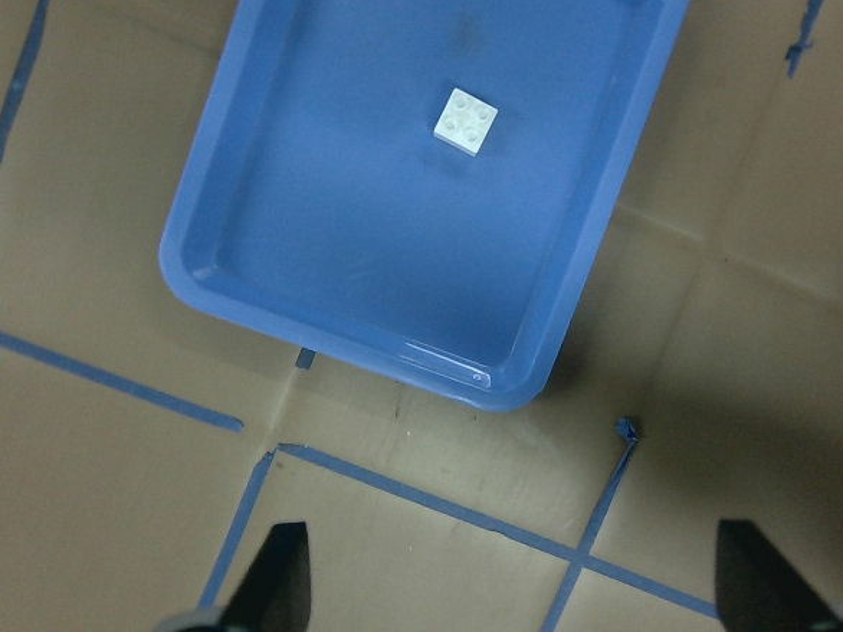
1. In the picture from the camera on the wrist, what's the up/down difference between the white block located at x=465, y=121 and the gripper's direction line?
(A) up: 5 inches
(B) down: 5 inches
(A) up: 5 inches
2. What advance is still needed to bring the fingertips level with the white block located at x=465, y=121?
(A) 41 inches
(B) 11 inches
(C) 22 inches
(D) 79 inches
(B) 11 inches
